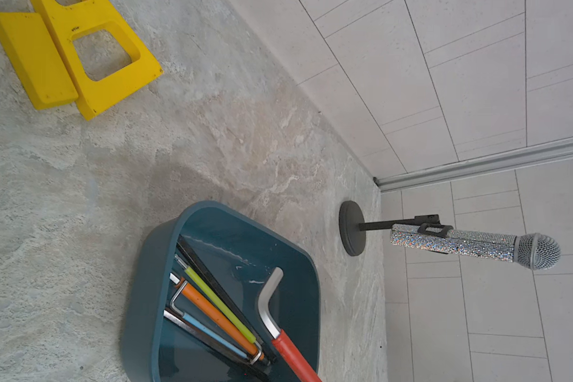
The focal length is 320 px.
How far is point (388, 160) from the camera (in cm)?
80.8
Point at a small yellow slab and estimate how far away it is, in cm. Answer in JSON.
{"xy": [23, 34], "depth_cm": 22.5}
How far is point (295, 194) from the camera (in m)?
0.52
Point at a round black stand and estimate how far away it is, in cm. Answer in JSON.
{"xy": [351, 213], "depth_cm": 67.3}
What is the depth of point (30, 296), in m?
0.22
